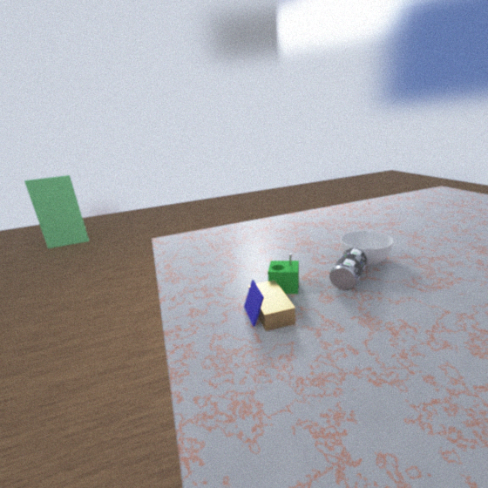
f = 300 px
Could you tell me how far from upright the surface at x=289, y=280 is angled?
0 degrees.

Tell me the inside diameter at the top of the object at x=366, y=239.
13.5 cm.

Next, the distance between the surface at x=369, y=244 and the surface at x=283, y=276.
35.2 cm.

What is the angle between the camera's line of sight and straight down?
68 degrees.

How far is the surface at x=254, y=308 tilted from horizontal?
70 degrees.

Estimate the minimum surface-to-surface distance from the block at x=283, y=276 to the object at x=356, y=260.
7.5 cm.

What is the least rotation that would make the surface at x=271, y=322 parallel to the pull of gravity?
0 degrees.

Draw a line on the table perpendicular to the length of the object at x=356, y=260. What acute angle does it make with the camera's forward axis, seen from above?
58 degrees.

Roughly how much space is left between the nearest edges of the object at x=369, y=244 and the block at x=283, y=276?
16.1 cm.

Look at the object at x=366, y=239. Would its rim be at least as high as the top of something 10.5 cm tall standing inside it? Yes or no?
No.

